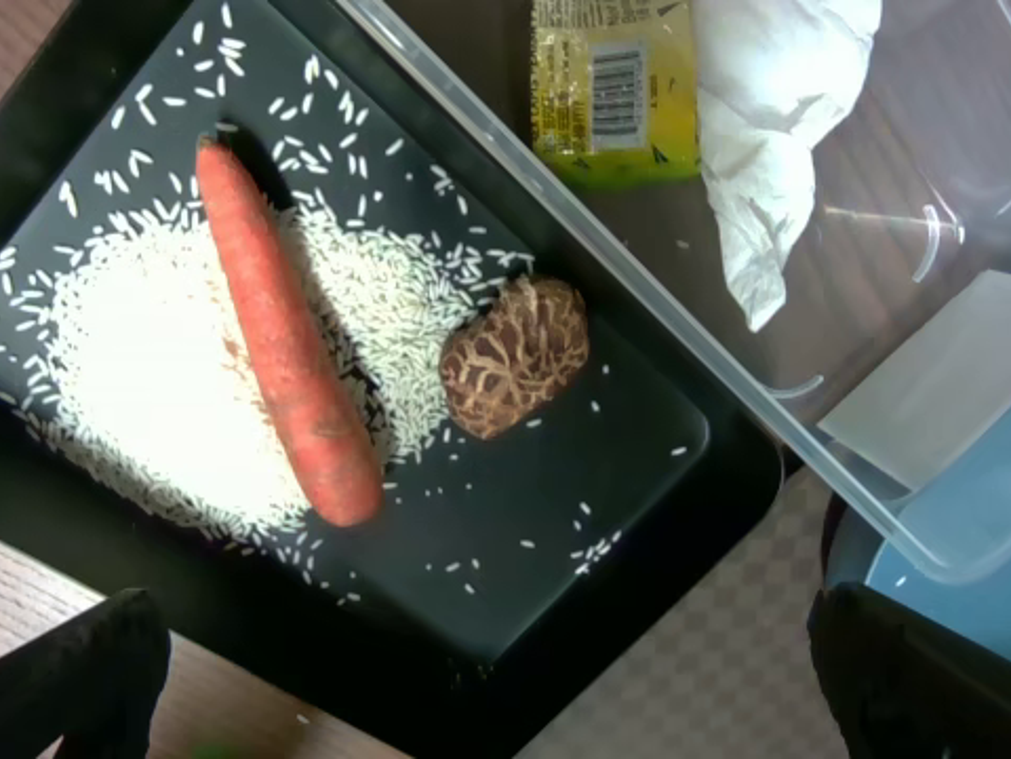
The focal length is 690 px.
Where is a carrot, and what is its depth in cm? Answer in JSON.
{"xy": [314, 418], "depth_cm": 22.7}
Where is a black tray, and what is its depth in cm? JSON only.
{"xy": [447, 667], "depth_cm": 30.8}
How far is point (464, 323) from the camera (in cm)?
25.3
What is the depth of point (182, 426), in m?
0.25
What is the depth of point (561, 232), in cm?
23.2
